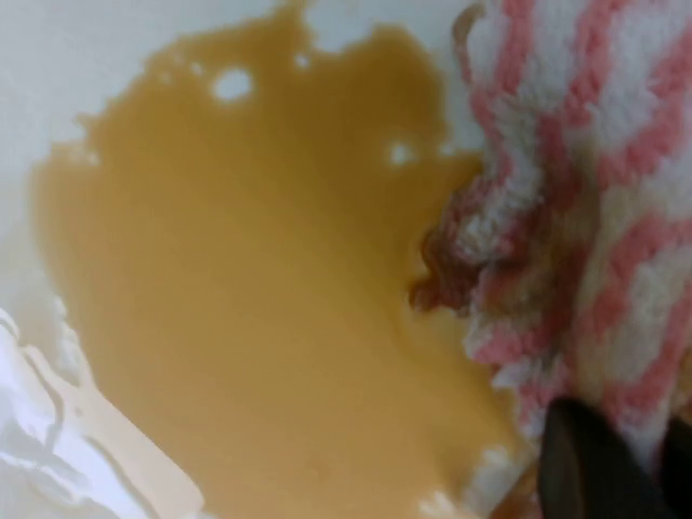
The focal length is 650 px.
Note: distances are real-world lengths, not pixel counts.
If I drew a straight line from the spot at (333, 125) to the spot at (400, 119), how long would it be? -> 1.3 centimetres.
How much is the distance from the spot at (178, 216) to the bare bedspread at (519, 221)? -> I can't tell, because I don't see any bare bedspread.
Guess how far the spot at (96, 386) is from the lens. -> 15.5 centimetres.
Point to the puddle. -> (249, 281)
